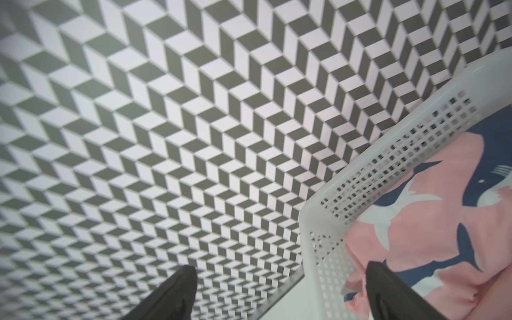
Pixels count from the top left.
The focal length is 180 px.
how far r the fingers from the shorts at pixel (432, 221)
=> I'd put it at 211 millimeters.
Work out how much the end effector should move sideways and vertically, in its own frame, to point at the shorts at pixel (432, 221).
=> It's 185 millimeters to the right and 53 millimeters down in the gripper's frame.
